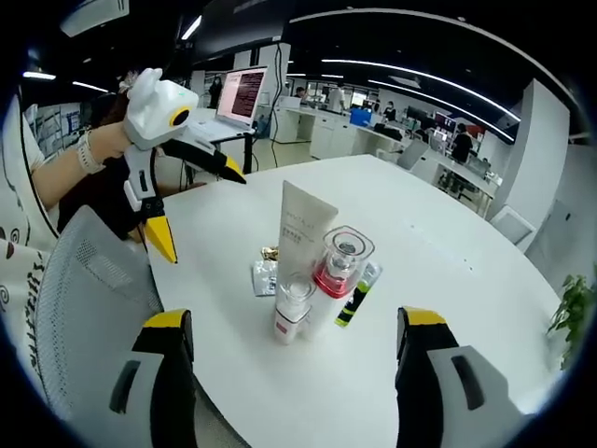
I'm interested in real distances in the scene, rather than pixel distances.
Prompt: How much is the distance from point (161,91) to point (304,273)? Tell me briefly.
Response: Just about 23 cm.

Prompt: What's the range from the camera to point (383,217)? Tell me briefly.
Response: Maybe 52 cm.

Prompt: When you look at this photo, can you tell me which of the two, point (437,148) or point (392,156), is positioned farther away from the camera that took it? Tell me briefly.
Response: Point (437,148) is the more distant one.

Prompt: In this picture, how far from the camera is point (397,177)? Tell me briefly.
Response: I'd estimate 84 cm.

